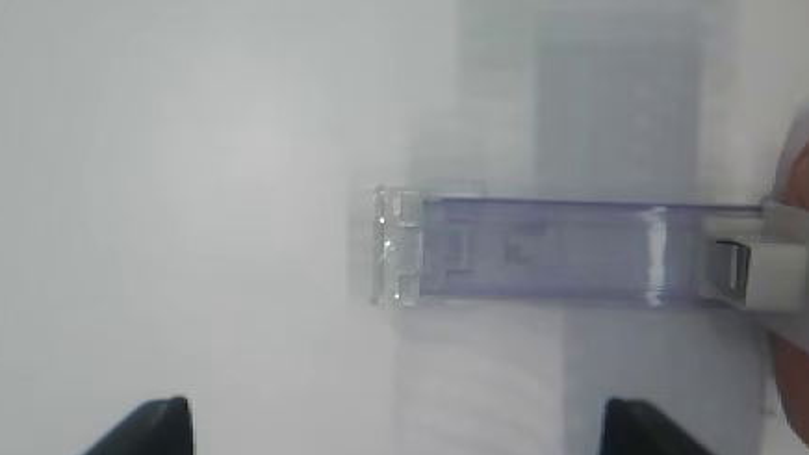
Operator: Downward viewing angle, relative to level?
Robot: Approx. 82°
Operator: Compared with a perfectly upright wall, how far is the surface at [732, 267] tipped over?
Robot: Approx. 6°
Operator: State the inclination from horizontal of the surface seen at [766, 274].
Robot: Approx. 7°
